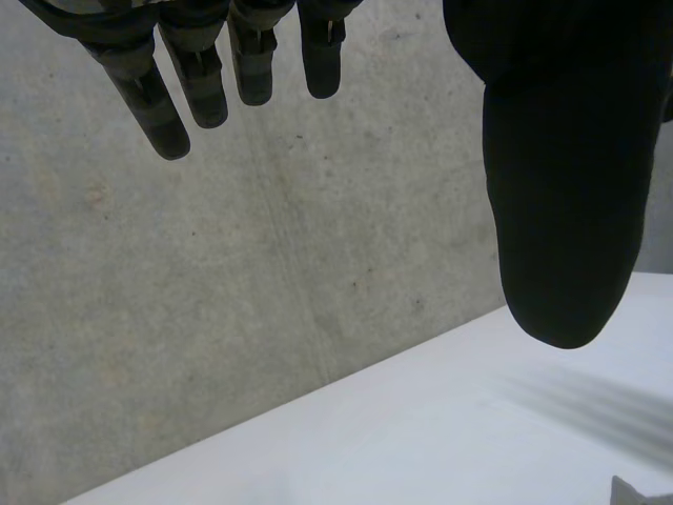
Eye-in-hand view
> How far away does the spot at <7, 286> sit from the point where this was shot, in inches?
22.1 inches
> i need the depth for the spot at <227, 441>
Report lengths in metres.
0.630 metres
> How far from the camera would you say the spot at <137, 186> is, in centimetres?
61.4 centimetres
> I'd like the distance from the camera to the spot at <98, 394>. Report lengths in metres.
0.604 metres
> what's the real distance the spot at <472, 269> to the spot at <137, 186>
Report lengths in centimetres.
62.6 centimetres
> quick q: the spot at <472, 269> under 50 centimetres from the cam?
No
